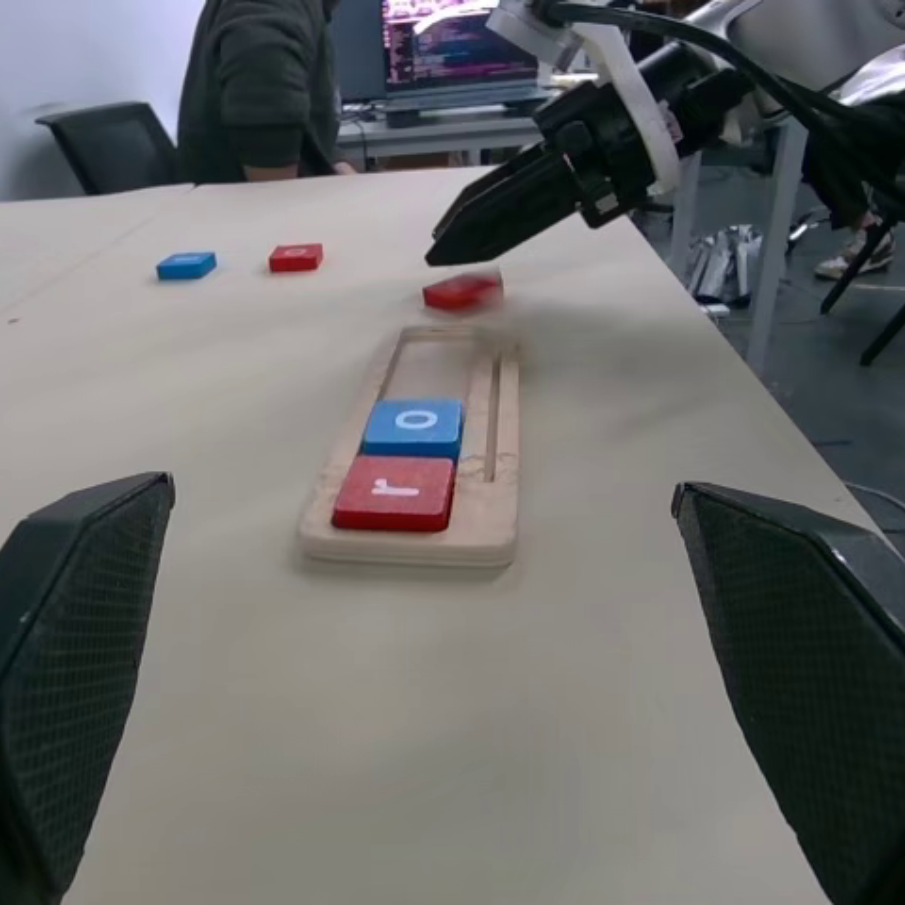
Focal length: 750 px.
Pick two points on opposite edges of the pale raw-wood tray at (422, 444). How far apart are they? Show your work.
Actual span: about 5.7 cm
Opposite edges: (337, 442), (516, 448)
Span in pixels = sqrt((516 - 337)^2 + (448 - 442)^2) = 179 px
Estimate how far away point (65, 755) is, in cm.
6.7
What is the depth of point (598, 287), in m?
0.370
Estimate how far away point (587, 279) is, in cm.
38.5
